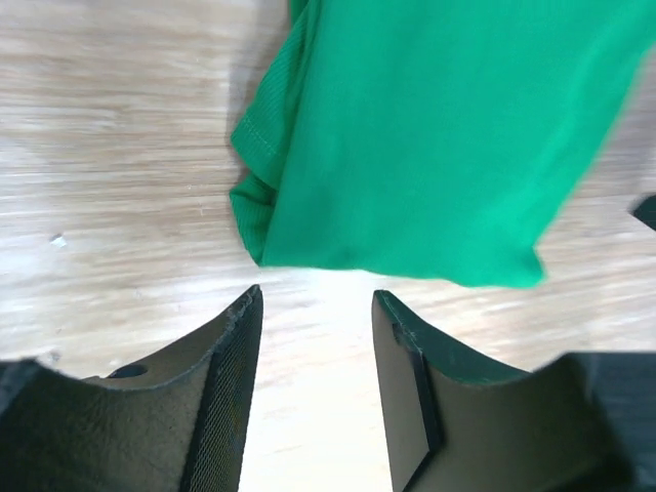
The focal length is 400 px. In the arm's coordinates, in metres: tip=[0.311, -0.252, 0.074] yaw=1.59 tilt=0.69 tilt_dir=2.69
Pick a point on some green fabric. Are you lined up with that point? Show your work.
Green fabric: pixel (415, 137)
Where the gripper would land, going straight down: (289, 265)
Gap right in the image ≈ 0.058 m
Gap up in the image ≈ 0.058 m
Image right, in the arm's axes = (cos(yaw), sin(yaw)) = (cos(1.59), sin(1.59)) = (-0.019, 1.000)
Image up, in the arm's axes = (-sin(yaw), cos(yaw)) = (-1.000, -0.019)
Move = gap right * image right + gap up * image up = 0.058 * (-0.019, 1.000) + 0.058 * (-1.000, -0.019) = (-0.059, 0.057) m
Target = tip + move = (0.311, -0.252) + (-0.059, 0.057) = (0.252, -0.195) m
Length of the move = sqrt((-0.059)^2 + 0.057^2) = 0.082 m
Lined up (within 0.02 m)? 0.082 >= 0.02, so no
